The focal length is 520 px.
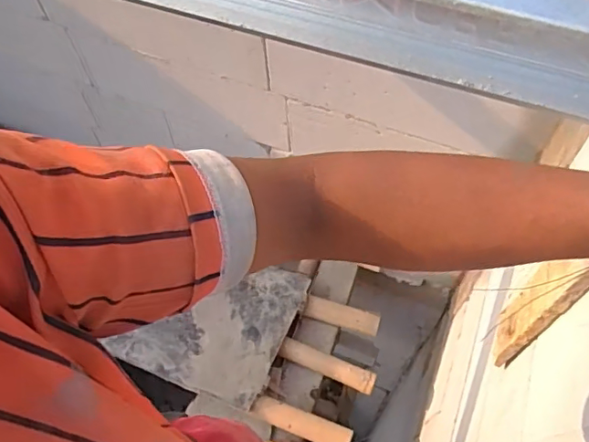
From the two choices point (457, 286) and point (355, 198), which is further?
point (457, 286)

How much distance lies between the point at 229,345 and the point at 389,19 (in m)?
1.152

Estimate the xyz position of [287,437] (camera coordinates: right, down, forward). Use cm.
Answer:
(-1.7, 54.2, 130.0)

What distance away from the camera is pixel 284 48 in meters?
1.076

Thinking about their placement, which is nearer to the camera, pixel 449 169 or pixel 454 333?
pixel 449 169

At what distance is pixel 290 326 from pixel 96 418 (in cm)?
120.8

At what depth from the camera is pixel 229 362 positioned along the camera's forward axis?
54.06 inches

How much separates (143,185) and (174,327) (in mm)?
1258

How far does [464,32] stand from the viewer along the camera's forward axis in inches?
14.41

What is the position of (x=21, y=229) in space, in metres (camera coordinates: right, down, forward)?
(-0.109, 0.003, 0.215)

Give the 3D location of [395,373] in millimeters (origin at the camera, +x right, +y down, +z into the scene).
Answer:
(494, 741, 2501)

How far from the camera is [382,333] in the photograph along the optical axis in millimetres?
2069

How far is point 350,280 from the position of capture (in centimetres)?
153.1

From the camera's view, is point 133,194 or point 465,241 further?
point 465,241

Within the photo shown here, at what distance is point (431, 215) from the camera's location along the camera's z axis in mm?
281

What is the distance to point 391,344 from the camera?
7.413ft

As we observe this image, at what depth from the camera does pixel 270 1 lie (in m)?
0.421

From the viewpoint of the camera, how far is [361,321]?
143.4cm

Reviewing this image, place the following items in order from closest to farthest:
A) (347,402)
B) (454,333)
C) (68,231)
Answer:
(68,231), (454,333), (347,402)

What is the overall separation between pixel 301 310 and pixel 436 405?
1.428 feet

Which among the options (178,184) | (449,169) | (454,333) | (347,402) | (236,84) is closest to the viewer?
(178,184)

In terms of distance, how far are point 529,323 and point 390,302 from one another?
3.855 ft

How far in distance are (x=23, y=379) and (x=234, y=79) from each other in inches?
41.72
